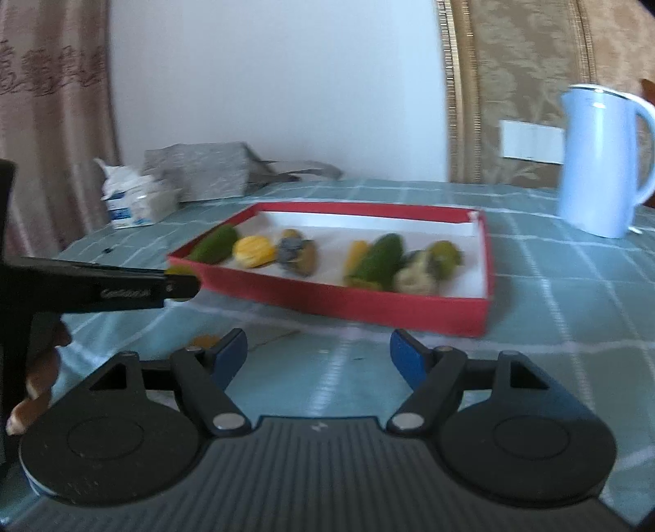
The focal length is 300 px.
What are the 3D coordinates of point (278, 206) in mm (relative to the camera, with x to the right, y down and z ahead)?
(-57, -77, 441)

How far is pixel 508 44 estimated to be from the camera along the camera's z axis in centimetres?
46.0

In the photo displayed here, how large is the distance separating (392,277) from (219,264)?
0.207 metres

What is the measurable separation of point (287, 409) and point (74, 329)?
0.850 ft

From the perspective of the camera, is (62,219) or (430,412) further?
(62,219)

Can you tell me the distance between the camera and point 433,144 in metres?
0.716

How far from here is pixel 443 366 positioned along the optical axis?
79mm

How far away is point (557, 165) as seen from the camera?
21.25 inches

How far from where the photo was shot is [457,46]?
503mm

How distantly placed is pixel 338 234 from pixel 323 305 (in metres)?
0.166

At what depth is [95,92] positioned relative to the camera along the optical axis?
85.9cm

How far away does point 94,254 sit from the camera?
1.454 ft

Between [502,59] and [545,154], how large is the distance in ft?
0.802

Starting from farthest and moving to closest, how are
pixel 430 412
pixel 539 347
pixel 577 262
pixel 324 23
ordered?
pixel 324 23 → pixel 577 262 → pixel 539 347 → pixel 430 412

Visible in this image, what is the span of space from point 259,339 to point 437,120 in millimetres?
712

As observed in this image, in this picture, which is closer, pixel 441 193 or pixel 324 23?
pixel 441 193

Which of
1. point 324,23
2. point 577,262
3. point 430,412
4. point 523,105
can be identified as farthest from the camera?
point 324,23

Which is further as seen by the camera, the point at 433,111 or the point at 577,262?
the point at 433,111

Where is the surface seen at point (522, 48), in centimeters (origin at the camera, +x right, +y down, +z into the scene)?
(46.9, -48.3, 45.2)

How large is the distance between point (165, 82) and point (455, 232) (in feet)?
3.502

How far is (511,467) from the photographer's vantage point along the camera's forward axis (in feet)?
0.121

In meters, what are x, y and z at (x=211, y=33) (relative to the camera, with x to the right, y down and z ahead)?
(-0.340, -0.724, 0.736)

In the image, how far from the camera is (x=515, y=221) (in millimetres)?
383
